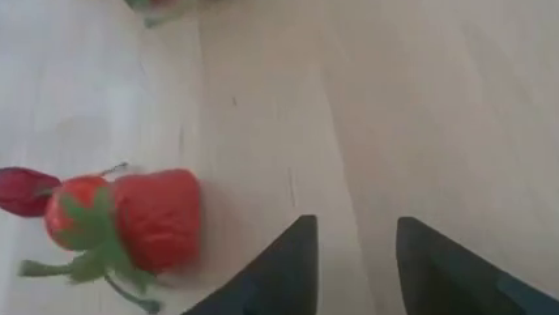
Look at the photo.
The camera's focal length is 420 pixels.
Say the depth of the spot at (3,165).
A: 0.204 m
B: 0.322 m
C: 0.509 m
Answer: A
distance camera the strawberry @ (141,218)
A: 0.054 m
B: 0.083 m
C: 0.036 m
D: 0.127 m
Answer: D
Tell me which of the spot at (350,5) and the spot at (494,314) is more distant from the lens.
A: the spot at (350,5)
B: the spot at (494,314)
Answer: A
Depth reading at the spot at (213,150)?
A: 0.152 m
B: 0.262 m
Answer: A
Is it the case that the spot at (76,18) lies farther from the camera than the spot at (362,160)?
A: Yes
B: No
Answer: A
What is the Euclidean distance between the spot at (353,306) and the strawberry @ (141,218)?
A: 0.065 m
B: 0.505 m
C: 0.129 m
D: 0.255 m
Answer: A
